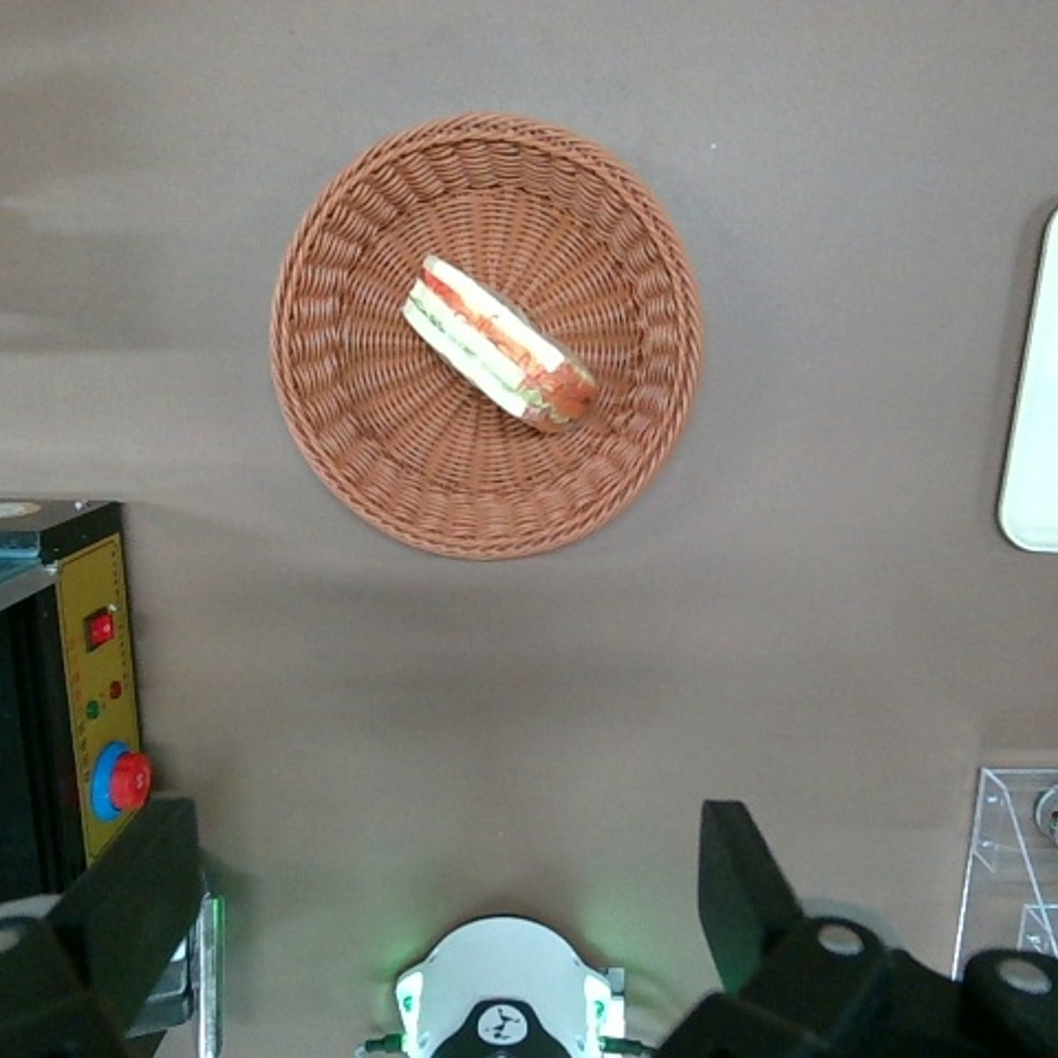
Question: How wide is the sandwich near column 499, row 344 from the gripper's point of view? Give it in metres.
Answer: 0.051

Question: The round reddish-brown wicker basket near column 360, row 441: how wide? Give it in metres.
Answer: 0.291

Question: What's the z-distance of the sandwich near column 499, row 344 from the camera? Give it in metres.
Answer: 0.527

Question: Estimate how far the round reddish-brown wicker basket near column 360, row 441 lies from the sandwich near column 499, row 344 in the physical scene. Give it in metres.
Answer: 0.152

